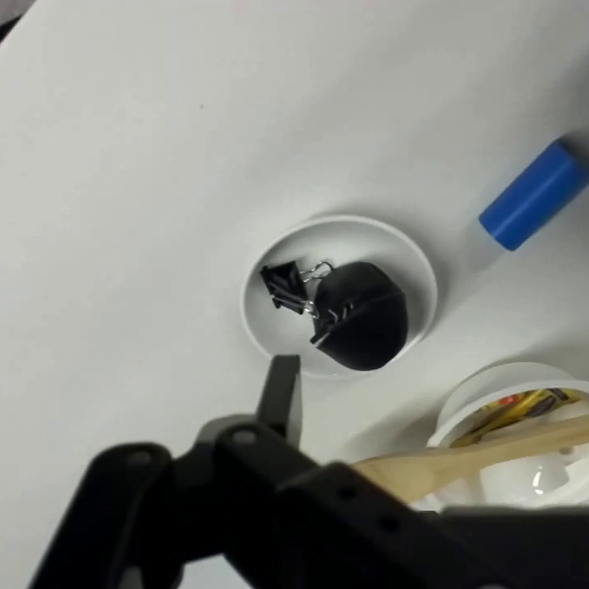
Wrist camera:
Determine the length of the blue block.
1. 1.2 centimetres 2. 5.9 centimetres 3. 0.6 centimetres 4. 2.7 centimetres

2

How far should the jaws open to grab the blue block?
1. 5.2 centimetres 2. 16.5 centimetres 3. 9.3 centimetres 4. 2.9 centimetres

4

